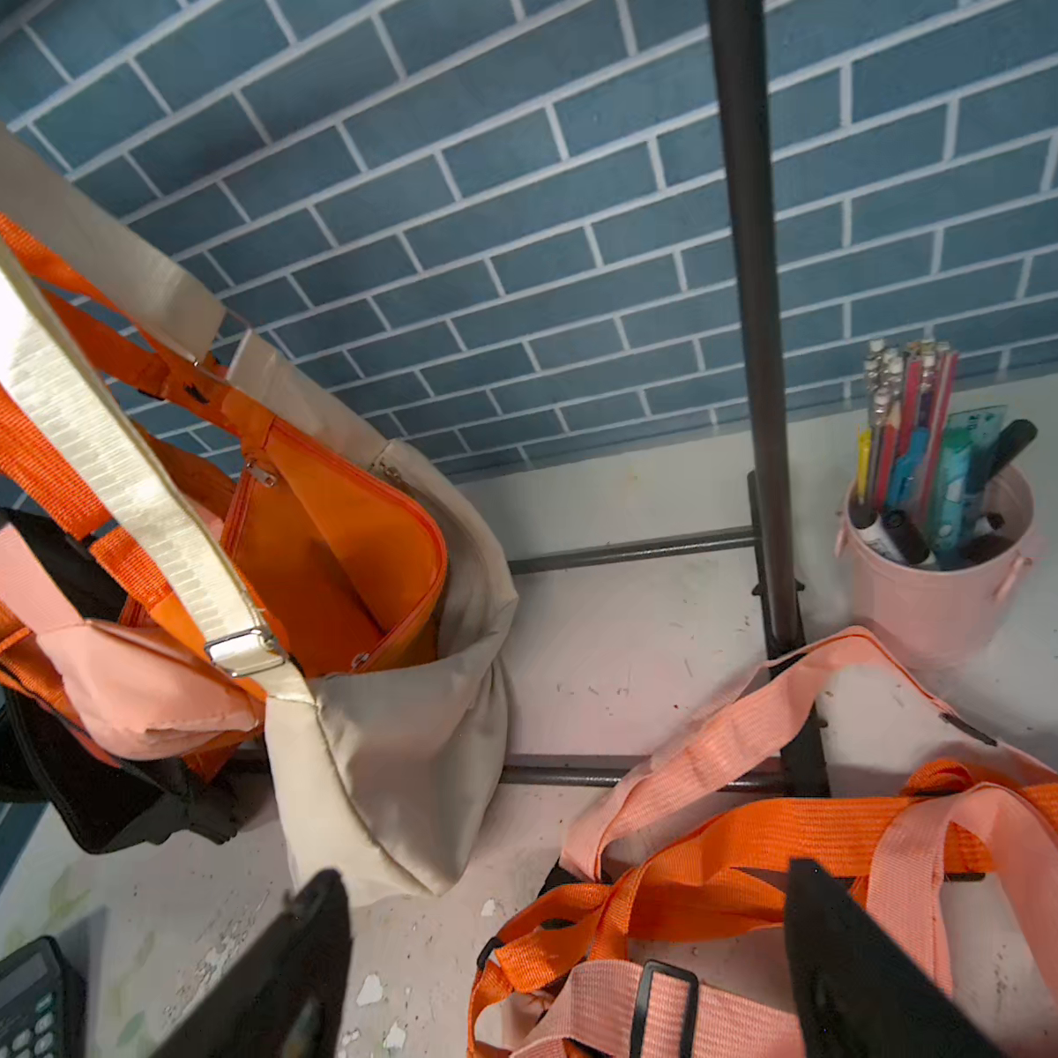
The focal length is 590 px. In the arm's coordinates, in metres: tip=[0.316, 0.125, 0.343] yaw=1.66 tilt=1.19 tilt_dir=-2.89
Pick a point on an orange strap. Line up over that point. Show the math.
Orange strap: pixel (692, 894)
Going straight down, the gripper lands at: (759, 1016)
Offset right in the image ≈ -0.029 m
Offset up in the image ≈ 0.058 m
Image right, in the arm's axes = (cos(yaw), sin(yaw)) = (cos(1.66), sin(1.66)) = (-0.089, 0.996)
Image up, in the arm's axes = (-sin(yaw), cos(yaw)) = (-0.996, -0.089)
Move = offset right × image right + offset up × image up = -0.029 × (-0.089, 0.996) + 0.058 × (-0.996, -0.089) = (-0.055, -0.034) m
Goal = tip + move = (0.316, 0.125) + (-0.055, -0.034) = (0.261, 0.091) m
Length of the move = √((-0.055)² + (-0.034)²) = 0.065 m
Lined up before the move (within 0.02 m)? 0.065 ≥ 0.02, so no
